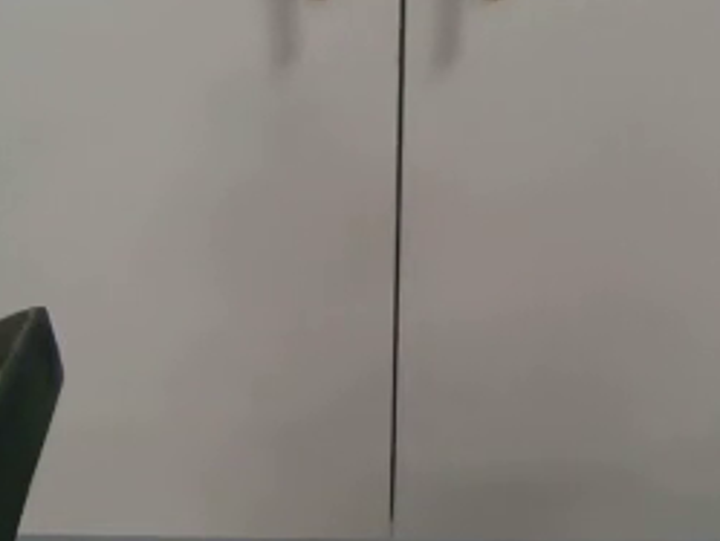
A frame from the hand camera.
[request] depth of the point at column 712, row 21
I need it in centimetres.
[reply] roughly 46.0 cm
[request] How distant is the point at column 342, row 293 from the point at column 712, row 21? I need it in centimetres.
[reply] roughly 24.1 cm
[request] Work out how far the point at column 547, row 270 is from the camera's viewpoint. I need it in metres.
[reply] roughly 0.551 m
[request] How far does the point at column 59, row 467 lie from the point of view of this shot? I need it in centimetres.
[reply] roughly 65.7 cm
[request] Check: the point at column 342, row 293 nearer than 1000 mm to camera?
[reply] yes
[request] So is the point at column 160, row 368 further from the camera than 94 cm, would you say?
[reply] no
